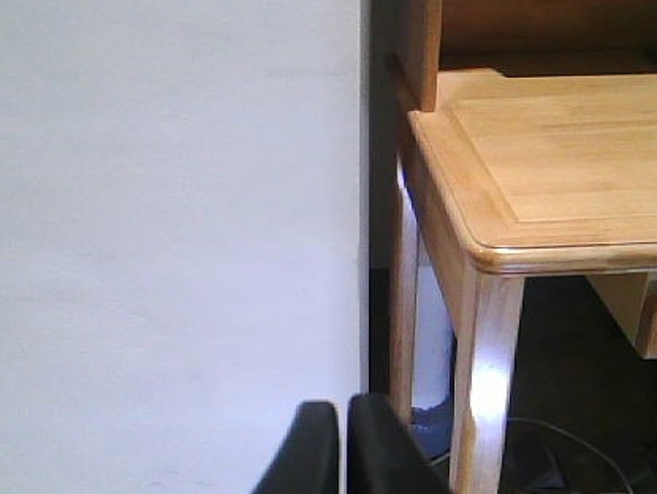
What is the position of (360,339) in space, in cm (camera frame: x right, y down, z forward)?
(4.0, 11.5, 96.6)

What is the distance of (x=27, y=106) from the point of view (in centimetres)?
79.7

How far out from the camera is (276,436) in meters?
1.037

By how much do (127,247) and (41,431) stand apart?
30.0 cm

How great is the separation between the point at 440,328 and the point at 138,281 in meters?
0.570

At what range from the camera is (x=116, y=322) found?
93.2 centimetres

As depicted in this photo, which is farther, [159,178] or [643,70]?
[643,70]

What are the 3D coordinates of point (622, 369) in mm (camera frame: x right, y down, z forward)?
(609, 254, 1612)

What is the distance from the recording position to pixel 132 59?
779 millimetres

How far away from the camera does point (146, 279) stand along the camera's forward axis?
905 mm

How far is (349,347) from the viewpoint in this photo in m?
0.970

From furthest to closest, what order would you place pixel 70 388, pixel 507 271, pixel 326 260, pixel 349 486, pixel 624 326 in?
pixel 70 388 → pixel 326 260 → pixel 624 326 → pixel 507 271 → pixel 349 486

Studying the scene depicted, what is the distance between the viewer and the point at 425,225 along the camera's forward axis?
0.795 meters

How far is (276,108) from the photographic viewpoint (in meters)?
0.811

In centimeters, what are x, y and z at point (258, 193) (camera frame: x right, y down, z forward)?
(-7.6, -5.8, 86.0)

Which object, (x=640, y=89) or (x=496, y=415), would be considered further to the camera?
(x=640, y=89)

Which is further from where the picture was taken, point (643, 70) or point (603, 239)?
point (643, 70)

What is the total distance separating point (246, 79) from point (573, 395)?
3.462 feet

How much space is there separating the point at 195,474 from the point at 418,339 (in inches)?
17.03

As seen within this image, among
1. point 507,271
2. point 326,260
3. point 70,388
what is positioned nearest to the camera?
point 507,271

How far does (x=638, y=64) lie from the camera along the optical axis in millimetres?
963

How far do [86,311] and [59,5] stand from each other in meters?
0.350

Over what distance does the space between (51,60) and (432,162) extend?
0.385 m
